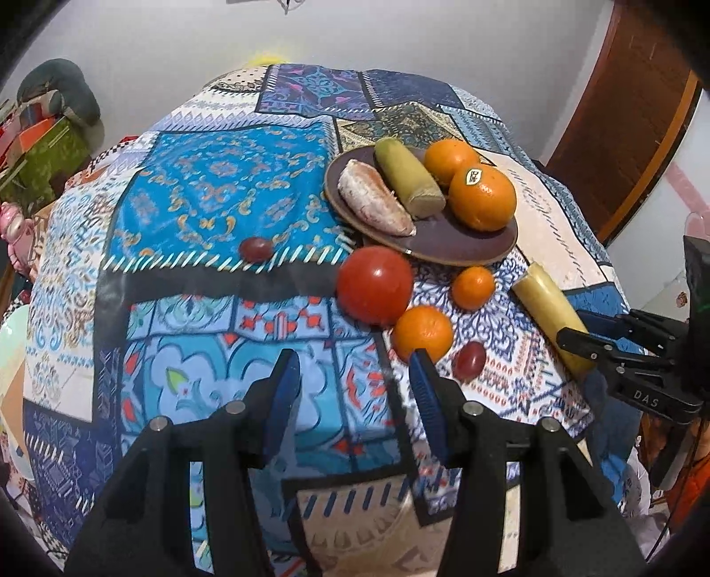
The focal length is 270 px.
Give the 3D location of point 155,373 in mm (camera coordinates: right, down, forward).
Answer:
(-125, 54, 129)

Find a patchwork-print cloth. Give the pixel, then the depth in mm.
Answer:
(213, 187), 217 mm

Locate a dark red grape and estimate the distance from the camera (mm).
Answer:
[469,361], 159 mm

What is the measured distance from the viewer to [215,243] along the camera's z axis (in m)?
0.194

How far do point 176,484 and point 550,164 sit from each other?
8.144 ft

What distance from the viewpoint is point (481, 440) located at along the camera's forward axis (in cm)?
6.0

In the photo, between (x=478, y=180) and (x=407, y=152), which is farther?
(x=407, y=152)

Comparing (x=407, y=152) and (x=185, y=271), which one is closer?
(x=185, y=271)

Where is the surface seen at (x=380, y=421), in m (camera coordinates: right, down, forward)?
(0.013, 0.076, 0.141)

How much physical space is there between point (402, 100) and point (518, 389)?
49.7 centimetres

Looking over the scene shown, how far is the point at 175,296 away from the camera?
0.523 feet

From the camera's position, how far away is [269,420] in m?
0.072

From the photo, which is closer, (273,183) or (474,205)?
(474,205)

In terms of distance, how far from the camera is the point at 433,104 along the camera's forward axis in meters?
0.439

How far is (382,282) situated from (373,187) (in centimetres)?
9.2

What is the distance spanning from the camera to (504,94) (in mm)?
1206

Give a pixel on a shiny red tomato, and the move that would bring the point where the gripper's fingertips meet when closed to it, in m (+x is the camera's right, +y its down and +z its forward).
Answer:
(375,284), offset (0.011, -0.036, 0.024)

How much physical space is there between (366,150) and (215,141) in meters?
0.187

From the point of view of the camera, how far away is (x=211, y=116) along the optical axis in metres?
0.312

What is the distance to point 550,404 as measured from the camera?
153mm
